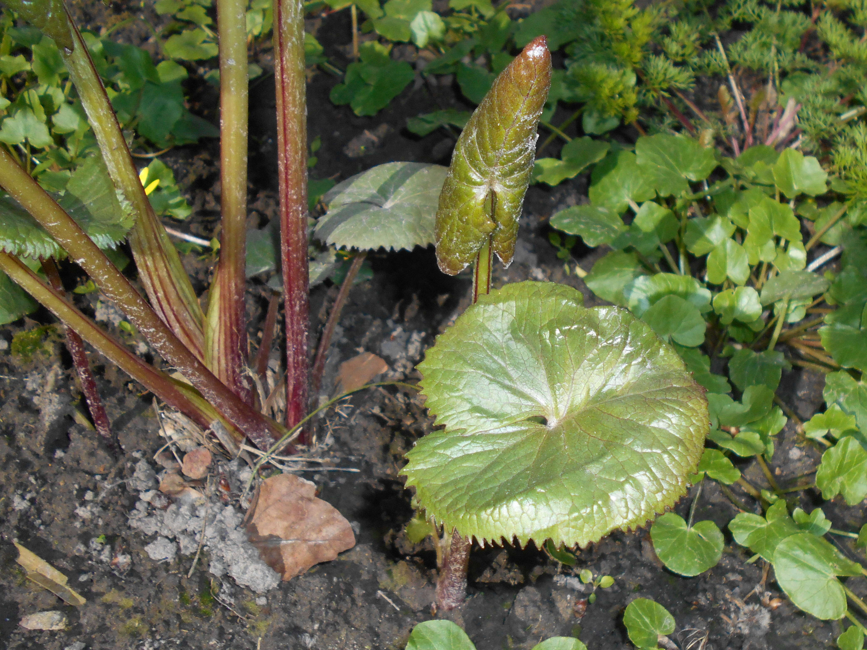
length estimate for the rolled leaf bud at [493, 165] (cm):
10
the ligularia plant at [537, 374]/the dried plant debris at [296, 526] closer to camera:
ligularia plant
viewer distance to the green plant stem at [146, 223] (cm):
36
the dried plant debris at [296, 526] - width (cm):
5
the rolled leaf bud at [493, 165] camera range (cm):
30
